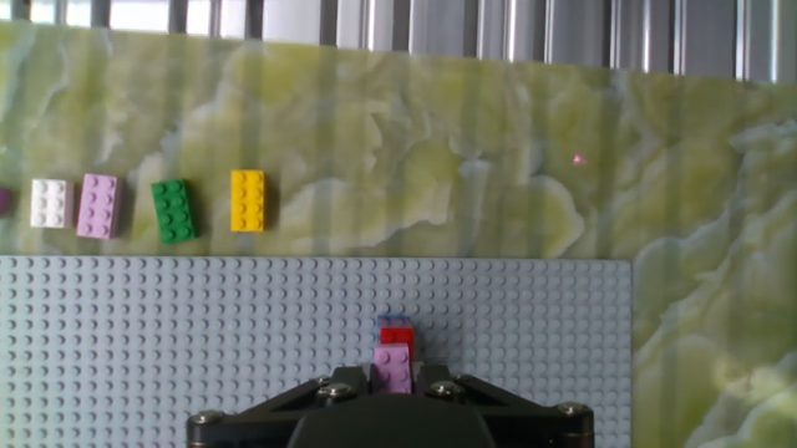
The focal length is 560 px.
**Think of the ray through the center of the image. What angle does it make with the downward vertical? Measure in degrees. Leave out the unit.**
5

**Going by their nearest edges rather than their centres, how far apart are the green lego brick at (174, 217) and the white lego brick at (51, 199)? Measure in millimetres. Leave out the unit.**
41

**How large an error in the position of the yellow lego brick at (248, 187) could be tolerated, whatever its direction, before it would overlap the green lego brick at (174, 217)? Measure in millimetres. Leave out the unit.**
18

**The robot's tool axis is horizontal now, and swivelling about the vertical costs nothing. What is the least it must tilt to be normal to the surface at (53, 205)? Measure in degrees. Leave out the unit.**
89

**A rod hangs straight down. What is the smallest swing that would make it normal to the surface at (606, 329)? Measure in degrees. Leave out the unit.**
1

